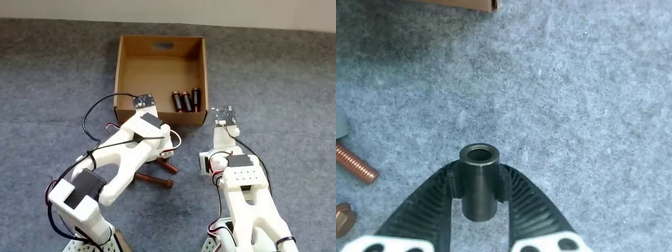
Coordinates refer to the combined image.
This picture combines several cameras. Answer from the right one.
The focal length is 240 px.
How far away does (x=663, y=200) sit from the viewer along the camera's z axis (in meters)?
0.142

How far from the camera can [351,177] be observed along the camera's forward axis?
14.4 cm

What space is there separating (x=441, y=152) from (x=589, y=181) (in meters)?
0.090

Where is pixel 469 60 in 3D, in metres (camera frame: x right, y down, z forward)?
(-0.022, -0.038, 0.140)

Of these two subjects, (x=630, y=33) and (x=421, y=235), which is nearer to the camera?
(x=421, y=235)

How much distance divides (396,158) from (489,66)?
0.078m

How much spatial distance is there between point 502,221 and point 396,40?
12.5cm

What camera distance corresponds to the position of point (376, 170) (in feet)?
0.470

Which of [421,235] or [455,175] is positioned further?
[455,175]

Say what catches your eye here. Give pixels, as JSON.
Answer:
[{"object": "sleeve", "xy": [478, 158]}]

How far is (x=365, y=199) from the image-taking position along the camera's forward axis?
0.144 meters

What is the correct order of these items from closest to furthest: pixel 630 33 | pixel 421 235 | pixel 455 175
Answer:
pixel 421 235 < pixel 455 175 < pixel 630 33

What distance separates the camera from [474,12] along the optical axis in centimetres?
13.8

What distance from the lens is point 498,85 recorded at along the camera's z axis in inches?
5.52

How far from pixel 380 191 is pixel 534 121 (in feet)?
0.336

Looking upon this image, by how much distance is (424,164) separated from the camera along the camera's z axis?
0.143 meters

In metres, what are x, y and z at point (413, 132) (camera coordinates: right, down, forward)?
(-0.056, 0.003, 0.142)

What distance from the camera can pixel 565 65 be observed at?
139mm
